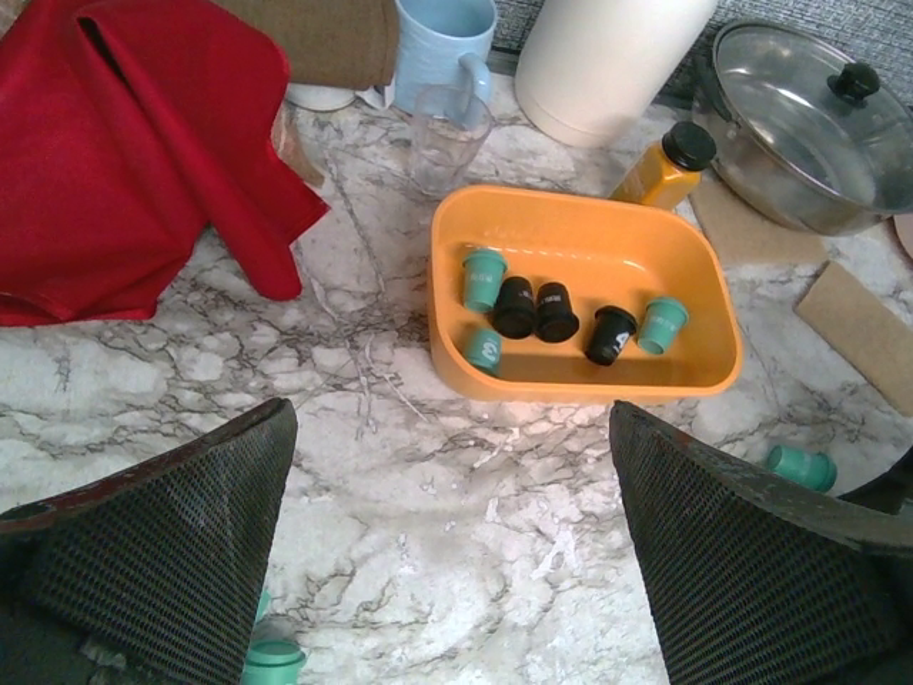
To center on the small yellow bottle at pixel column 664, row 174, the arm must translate right.
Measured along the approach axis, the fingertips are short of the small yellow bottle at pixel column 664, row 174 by 32 centimetres.
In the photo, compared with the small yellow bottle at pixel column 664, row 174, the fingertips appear lower.
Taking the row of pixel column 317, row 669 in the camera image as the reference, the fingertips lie above it.
